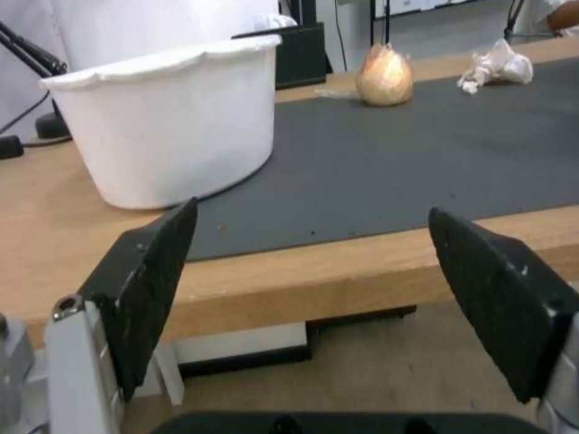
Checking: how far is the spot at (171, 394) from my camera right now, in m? 1.061 m
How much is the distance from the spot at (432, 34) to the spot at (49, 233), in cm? 321.7 cm
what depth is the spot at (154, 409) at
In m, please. 1.062 m
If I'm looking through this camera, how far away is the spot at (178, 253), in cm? 11.5 cm
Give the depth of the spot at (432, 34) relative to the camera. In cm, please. 278.1 cm
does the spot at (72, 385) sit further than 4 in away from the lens no
